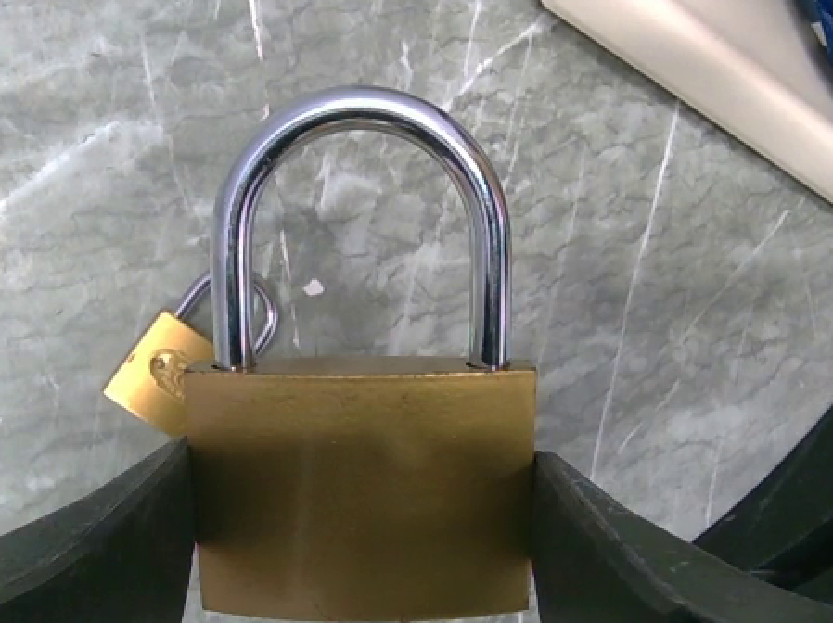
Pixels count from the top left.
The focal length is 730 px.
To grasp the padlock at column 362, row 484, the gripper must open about 5.5 centimeters.
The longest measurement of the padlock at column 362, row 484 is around 9.9 centimeters.
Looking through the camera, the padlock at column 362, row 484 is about 13.6 centimeters away.
